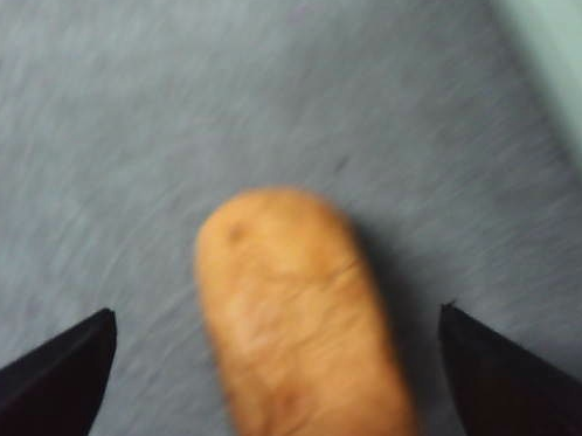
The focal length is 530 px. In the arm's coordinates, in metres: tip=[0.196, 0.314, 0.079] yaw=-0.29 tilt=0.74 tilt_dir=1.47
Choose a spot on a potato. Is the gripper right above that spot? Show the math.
Potato: at (318, 395)
Going straight down, the gripper lands at: (293, 334)
Offset right in the image ≈ 0.007 m
Offset up in the image ≈ -0.016 m
Image right, in the arm's axes = (cos(yaw), sin(yaw)) = (cos(-0.29), sin(-0.29)) = (0.958, -0.286)
Image up, in the arm's axes = (-sin(yaw), cos(yaw)) = (0.286, 0.958)
Move = offset right × image right + offset up × image up = 0.007 × (0.958, -0.286) + (-0.016) × (0.286, 0.958) = (0.002, -0.017) m
Target = tip + move = (0.196, 0.314) + (0.002, -0.017) = (0.198, 0.297) m
Length of the move = √(0.002² + (-0.017)²) = 0.017 m
Lined up (within 0.02 m)? 0.017 < 0.02, so yes
